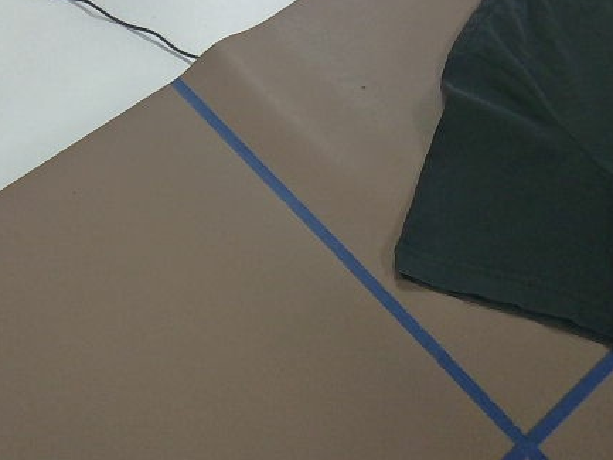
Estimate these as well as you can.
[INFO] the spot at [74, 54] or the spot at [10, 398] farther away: the spot at [74, 54]
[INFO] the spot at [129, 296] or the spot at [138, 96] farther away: the spot at [138, 96]
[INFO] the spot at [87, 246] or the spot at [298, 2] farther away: the spot at [298, 2]
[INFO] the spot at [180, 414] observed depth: 450mm
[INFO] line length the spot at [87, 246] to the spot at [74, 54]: 315mm
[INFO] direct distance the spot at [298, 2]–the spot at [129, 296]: 319mm
